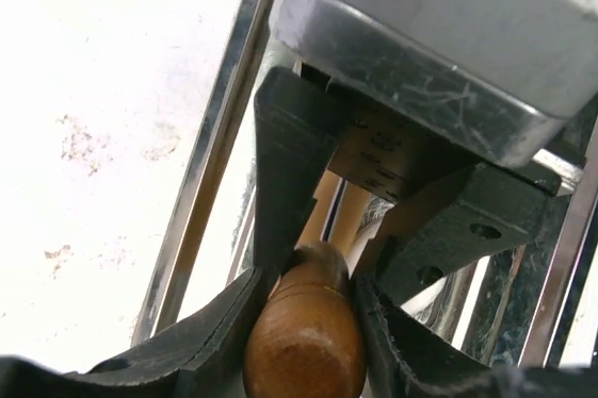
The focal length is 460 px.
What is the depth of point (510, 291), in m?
0.304
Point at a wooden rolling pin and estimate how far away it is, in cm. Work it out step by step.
Pixel: (303, 365)
Opposite edges: (249, 337), (360, 337)
Size in the image = 360 - 249 = 111 px
Physical size ≈ 2.4 cm
Distance = focal length × physical size / size in the image = 460 × 2.4 / 111 = 9.9 cm
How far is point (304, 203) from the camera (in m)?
0.138
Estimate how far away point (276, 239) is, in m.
0.150
